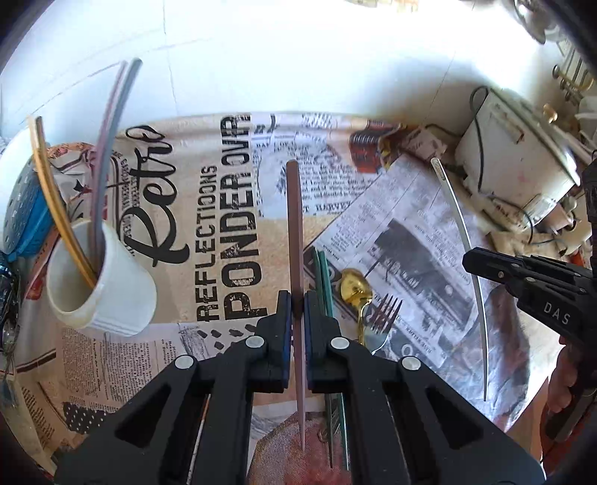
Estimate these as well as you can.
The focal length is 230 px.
Taking depth into account, the white cup at 112,284 and pixel 247,155 are 254 mm apart.
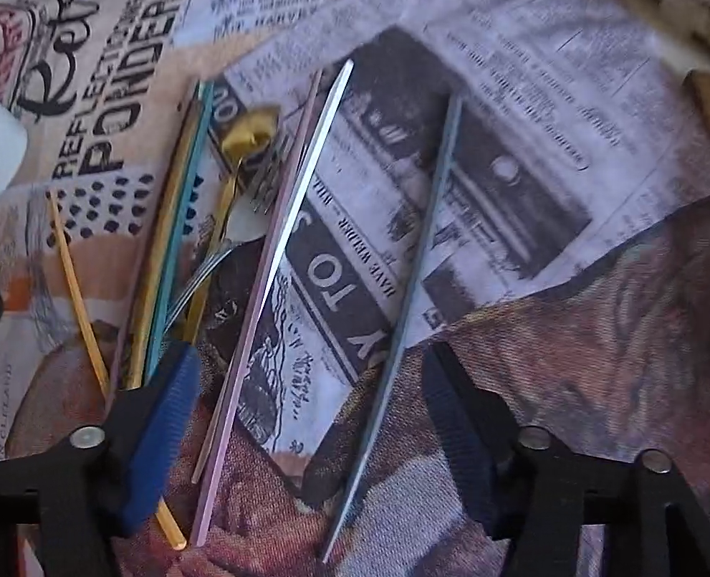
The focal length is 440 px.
Taking depth into account, the pink chopstick at 248,347 and the grey chopstick at 413,284 are 80 mm apart.
